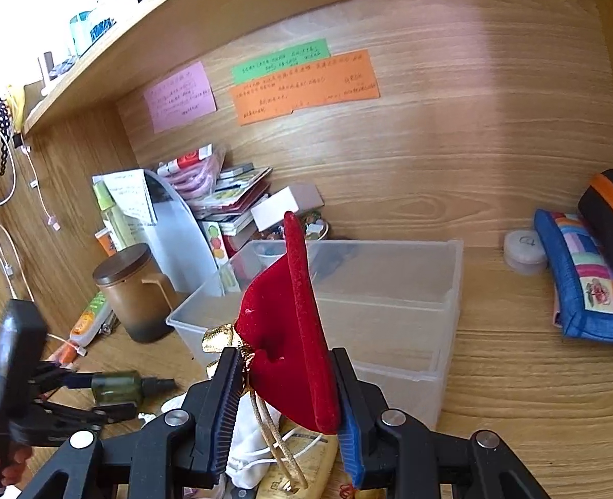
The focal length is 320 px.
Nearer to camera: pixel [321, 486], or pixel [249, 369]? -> Pixel [249, 369]
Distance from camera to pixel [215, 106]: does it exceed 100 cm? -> No
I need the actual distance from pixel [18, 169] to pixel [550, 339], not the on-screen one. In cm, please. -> 72.2 cm
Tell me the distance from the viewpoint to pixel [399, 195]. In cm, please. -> 40.9 cm
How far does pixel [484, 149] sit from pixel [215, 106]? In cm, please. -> 37.9 cm
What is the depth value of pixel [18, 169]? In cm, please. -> 33.2 cm
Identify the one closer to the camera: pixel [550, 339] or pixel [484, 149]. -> Pixel [550, 339]
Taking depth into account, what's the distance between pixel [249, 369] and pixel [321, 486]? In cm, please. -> 12.7 cm
